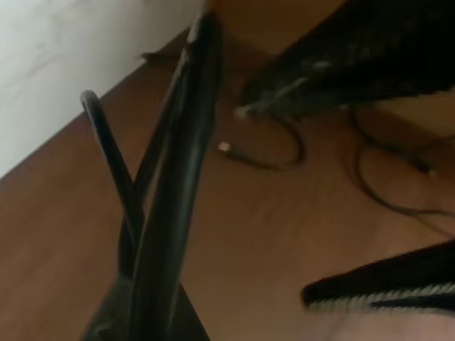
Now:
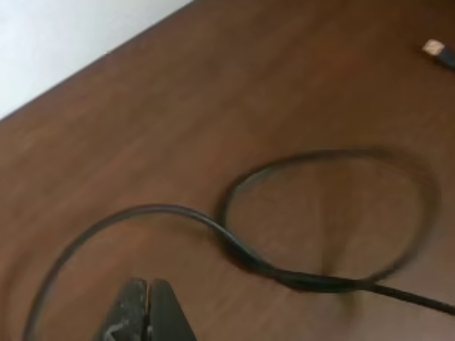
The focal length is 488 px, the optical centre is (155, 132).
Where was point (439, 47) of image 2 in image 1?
[227, 146]
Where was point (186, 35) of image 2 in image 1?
[52, 161]
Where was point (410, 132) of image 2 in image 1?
[213, 207]
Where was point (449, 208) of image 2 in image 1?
[240, 254]
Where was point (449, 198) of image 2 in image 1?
[240, 247]
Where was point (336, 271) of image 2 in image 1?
hidden
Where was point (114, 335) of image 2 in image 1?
on the gripper
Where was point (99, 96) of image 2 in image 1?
out of view
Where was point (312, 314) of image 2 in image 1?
out of view
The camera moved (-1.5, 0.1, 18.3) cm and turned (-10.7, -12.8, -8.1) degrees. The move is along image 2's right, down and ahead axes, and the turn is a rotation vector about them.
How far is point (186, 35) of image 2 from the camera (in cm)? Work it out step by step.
Same point in image 1: (52, 161)
Lens distortion: small
Corrected for the turn = (52, 161) rotated by (10.7, 12.8, 8.1) degrees = (166, 63)
Disparity in y = 63 - 35 = 28 px
Pixels from centre = 63 - 132 = -69 px
Depth = (focal length × move down - pixels from centre × move ahead) / disparity = (488 × 0.1 - (-69) × 18.3) / 28 = (48.8 - (-1262.7)) / 28 = 1311.5 / 28 = 46.8 cm
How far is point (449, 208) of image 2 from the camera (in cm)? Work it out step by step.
Same point in image 1: (240, 254)
Lens distortion: small
Corrected for the turn = (240, 254) rotated by (10.7, 12.8, 8.1) degrees = (341, 184)
Disparity in x = 341 - 449 = -108 px
Pixels from centre = 341 - 155 = 186 px
Depth = (focal length × move right - pixels from centre × move ahead) / disparity = (488 × (-1.5) - 186 × 18.3) / (-108) = (-732 - 3403.8) / (-108) = -4135.8 / (-108) = 38.3 cm
